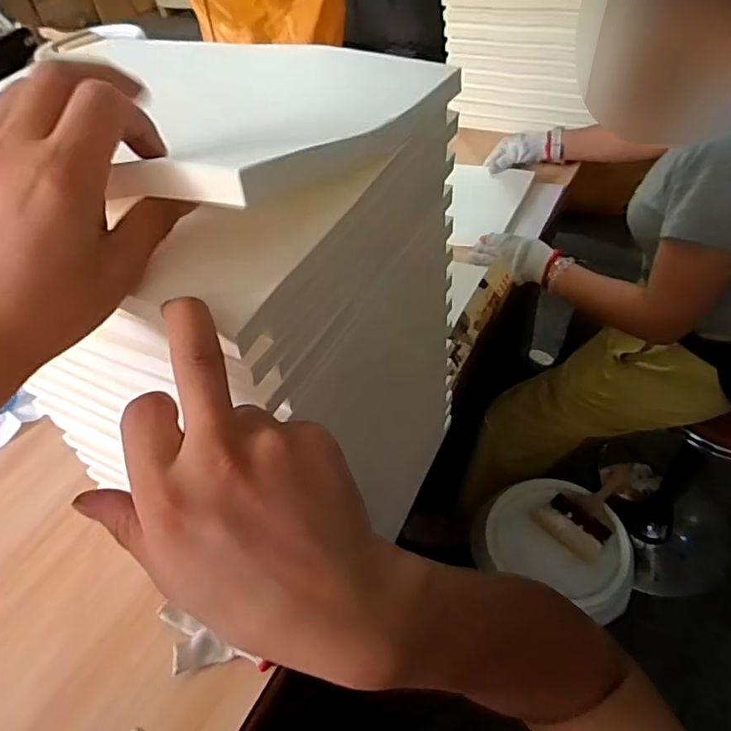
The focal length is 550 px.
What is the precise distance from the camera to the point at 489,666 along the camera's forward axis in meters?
0.28

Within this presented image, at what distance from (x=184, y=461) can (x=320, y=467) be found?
0.05 m

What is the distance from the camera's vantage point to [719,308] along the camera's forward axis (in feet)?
2.66

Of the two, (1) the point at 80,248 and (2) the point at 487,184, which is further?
(2) the point at 487,184

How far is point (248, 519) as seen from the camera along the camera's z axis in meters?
0.21

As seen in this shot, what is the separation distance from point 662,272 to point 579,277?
0.12m

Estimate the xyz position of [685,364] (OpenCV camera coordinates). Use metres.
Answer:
(0.532, -0.002, 0.911)

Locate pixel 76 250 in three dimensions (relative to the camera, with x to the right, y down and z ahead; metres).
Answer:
(-0.127, -0.050, 0.241)

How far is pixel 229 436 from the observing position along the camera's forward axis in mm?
220

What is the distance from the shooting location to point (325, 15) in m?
2.41

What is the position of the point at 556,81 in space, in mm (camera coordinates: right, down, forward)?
(395, -589, 1140)

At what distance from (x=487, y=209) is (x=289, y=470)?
93.4 cm

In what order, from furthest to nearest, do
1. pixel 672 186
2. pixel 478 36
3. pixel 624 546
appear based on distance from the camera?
pixel 478 36 > pixel 624 546 > pixel 672 186

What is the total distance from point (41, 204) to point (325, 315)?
0.16m

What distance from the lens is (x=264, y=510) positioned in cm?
21.1

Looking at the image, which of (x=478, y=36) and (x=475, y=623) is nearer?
(x=475, y=623)

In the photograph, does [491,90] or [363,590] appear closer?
[363,590]

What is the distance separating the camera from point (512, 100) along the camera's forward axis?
125.7 centimetres

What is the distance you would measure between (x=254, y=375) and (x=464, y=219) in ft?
2.77

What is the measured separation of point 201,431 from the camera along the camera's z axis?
0.718ft

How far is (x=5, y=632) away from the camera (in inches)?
25.14

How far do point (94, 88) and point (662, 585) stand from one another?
1542 millimetres

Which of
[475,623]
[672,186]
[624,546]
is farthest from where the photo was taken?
[624,546]
